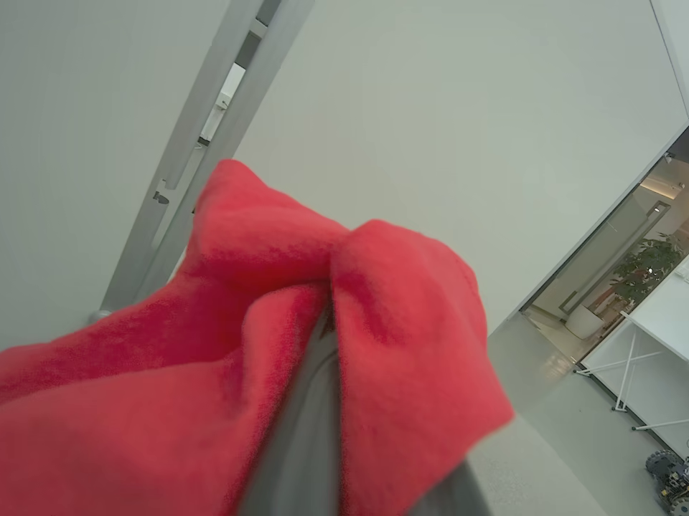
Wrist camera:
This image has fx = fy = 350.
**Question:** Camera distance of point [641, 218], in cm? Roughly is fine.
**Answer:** 381 cm.

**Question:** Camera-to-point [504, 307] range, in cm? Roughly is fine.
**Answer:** 106 cm.

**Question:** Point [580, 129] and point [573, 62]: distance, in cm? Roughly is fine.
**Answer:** 16 cm.

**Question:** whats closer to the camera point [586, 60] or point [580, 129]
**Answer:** Point [586, 60].

